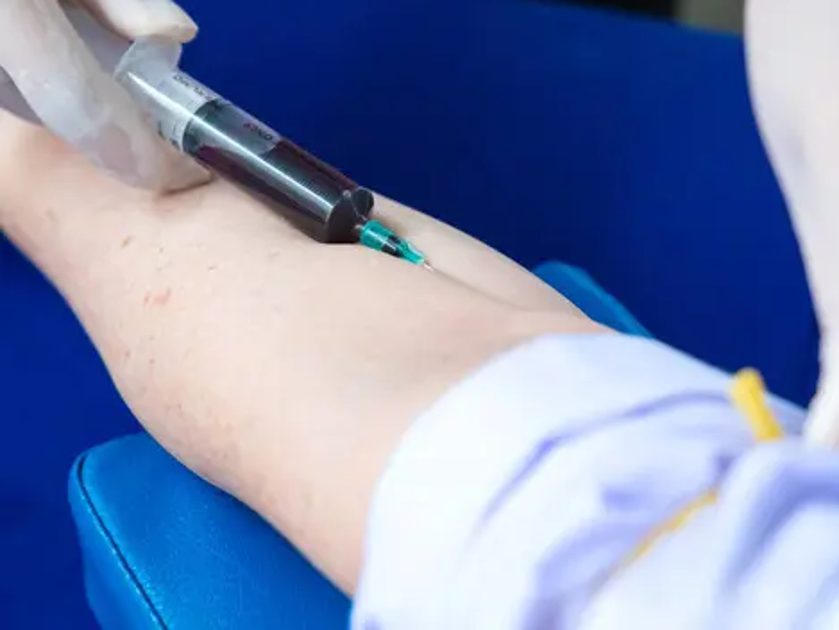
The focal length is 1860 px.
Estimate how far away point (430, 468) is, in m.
0.348
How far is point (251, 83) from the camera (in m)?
0.615
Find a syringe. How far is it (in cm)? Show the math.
Pixel: (254, 154)
Edges: (122, 61), (426, 265)
Size in pixels = √((426 − 122)² + (265 − 61)²) = 366 px
Actual size ≈ 9.5 cm
Depth = focal length × actual size / size in pixels = 1860 × 9.5 / 366 = 48.3 cm
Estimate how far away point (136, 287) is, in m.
0.462
